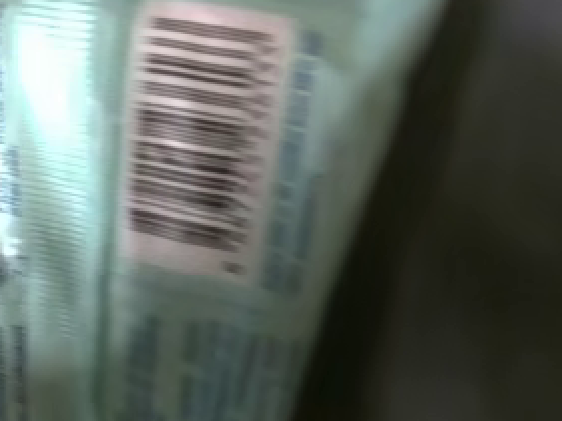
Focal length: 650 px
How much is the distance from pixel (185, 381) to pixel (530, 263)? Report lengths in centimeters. 4.9
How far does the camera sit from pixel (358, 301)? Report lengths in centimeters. 9.6
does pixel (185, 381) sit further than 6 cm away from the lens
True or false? True
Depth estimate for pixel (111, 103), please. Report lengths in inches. 2.8
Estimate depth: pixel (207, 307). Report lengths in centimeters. 7.5
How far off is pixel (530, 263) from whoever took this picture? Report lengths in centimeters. 9.1
